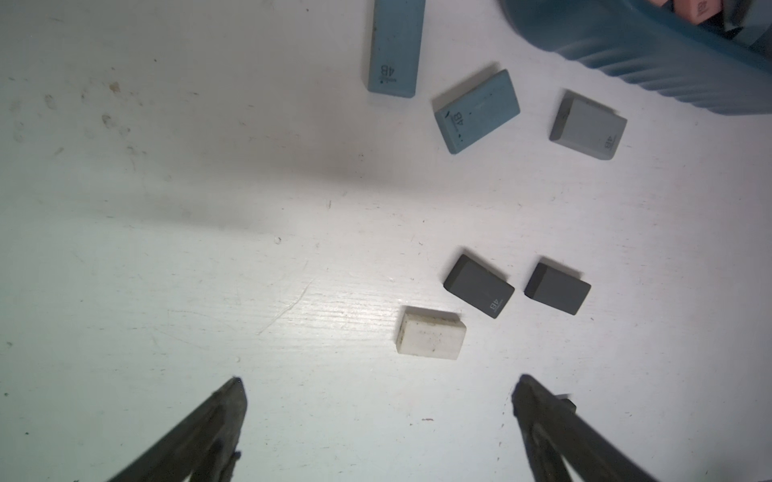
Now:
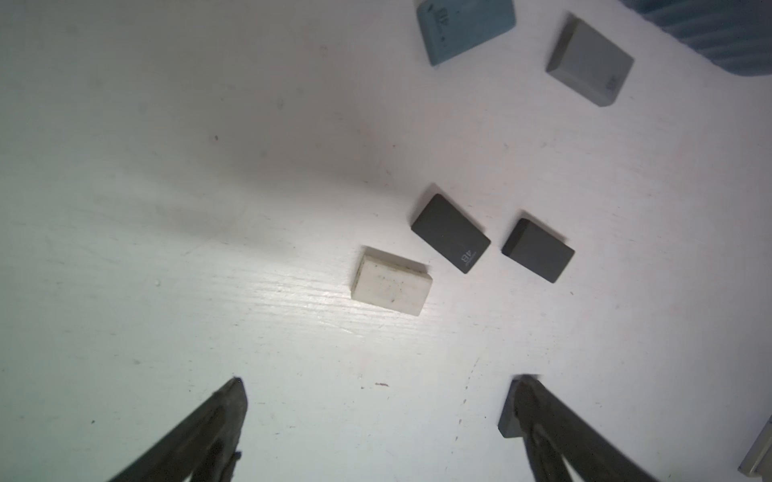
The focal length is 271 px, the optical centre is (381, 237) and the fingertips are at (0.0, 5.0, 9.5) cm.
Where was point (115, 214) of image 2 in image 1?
[203, 310]
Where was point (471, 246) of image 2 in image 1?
[497, 295]
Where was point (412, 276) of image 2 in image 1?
[449, 327]
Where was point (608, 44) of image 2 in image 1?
[602, 112]
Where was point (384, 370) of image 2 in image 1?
[429, 406]
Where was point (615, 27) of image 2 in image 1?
[607, 93]
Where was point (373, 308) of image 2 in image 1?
[417, 357]
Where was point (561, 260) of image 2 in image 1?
[580, 295]
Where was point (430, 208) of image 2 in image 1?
[457, 268]
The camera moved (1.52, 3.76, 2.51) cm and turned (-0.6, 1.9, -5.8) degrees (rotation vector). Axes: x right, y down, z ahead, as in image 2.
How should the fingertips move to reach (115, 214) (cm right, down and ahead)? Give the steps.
In image 1: (203, 310)
Lens distortion: small, but non-square pixels can throw off triangulation
Depth by eye: about 13.0 cm
Right of the camera = (x - centre x) * depth / focal length = (115 - 381) * 13.0 / 271 = -12.8 cm
Down from the camera = (y - centre y) * depth / focal length = (214 - 237) * 13.0 / 271 = -1.1 cm
From the fingertips = (right, down, depth) - fingertips = (-12.8, -1.1, 13.0) - (0.0, 5.0, 9.5) = (-12.8, -6.1, 3.5) cm
Between the fingers? no
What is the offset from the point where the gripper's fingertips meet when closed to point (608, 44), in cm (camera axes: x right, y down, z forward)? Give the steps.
In image 1: (602, 112)
Lens distortion: small
Corrected for the turn = (602, 112) rotated by (0.6, -1.9, 5.8) degrees = (600, 134)
Parallax in y = 134 - 44 = 90 px
Pixels from centre = 134 - 237 = -103 px
Depth = (focal length * move down - pixels from centre * move ahead) / parallax = (271 * 3.76 - (-103) * 2.51) / 90 = (1018.96 - (-258.53)) / 90 = 1277.49 / 90 = 14.2 cm
Right of the camera: about 11.9 cm
Down from the camera: about -9.5 cm
From the fingertips = (right, down, depth) - fingertips = (11.9, -9.5, 14.2) - (0.0, 5.0, 9.5) = (11.9, -14.5, 4.7) cm
Between the fingers? no
